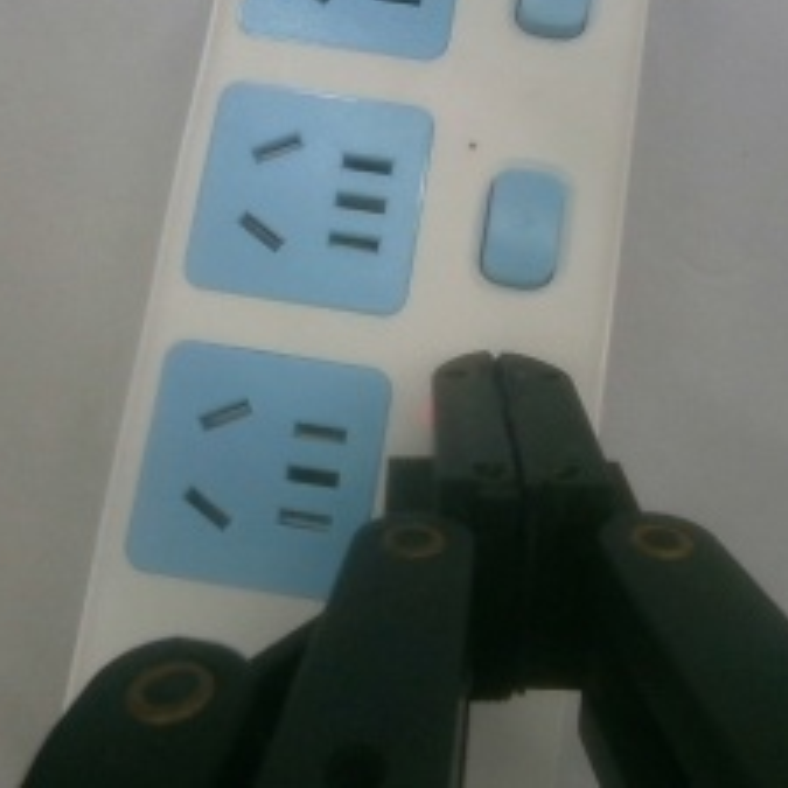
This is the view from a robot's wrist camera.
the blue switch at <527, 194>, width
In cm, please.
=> 1.1
